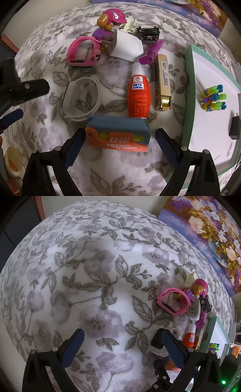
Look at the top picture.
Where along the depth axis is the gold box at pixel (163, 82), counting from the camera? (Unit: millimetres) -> 102 mm
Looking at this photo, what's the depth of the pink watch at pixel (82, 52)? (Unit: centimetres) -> 14 cm
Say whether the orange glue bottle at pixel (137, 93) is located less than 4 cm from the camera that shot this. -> nope
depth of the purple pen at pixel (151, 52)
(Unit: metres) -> 0.10 m
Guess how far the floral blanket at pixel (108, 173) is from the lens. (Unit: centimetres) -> 10 cm
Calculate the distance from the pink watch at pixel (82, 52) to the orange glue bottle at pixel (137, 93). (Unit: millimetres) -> 129 mm
